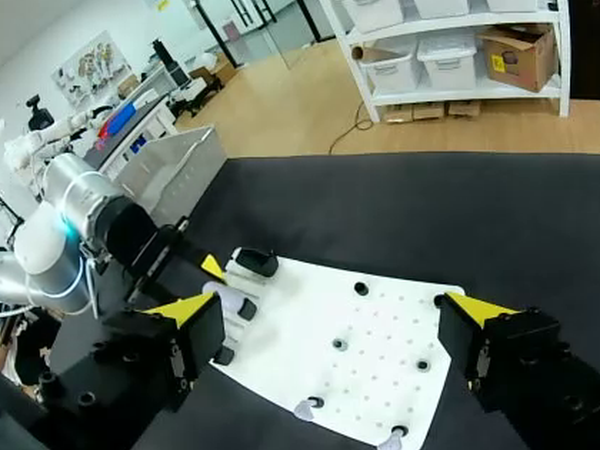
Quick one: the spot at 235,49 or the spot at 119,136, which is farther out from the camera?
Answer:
spot at 235,49
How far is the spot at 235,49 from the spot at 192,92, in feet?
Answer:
3.1
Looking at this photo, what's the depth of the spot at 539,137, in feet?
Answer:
3.6
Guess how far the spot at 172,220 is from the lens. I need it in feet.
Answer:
1.7
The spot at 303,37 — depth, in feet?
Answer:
10.9
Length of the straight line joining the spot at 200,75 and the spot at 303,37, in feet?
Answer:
4.9
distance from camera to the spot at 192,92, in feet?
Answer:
11.6
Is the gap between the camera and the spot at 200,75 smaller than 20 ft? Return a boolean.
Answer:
true
